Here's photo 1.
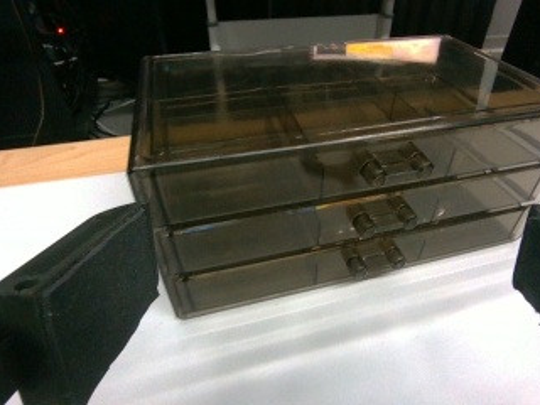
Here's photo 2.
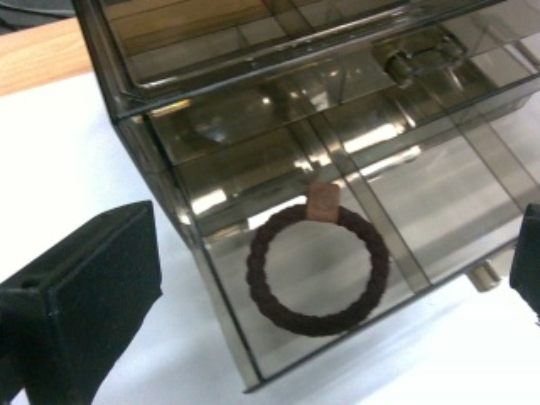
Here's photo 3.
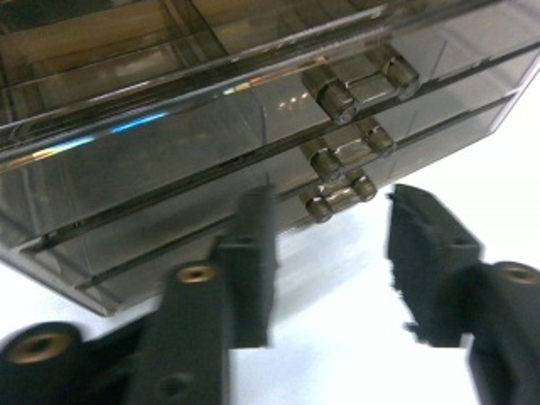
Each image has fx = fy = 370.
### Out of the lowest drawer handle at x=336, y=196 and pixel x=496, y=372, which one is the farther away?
The lowest drawer handle at x=336, y=196.

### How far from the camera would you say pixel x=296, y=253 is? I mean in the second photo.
0.199 metres.

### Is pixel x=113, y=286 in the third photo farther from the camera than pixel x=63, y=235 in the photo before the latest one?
Nope.

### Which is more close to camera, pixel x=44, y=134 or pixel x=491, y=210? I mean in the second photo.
Pixel x=491, y=210.

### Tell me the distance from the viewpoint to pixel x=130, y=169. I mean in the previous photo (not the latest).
0.230 metres.

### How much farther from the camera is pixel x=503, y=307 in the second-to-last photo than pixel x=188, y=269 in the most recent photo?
0.104 metres.

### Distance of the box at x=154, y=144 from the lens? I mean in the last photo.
0.102 metres.

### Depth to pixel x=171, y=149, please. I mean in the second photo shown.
0.132 metres.

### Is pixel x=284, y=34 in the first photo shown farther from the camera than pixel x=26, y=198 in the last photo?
Yep.

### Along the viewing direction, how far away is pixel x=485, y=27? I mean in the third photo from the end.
2.107 metres.

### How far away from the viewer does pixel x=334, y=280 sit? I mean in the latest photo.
0.174 metres.

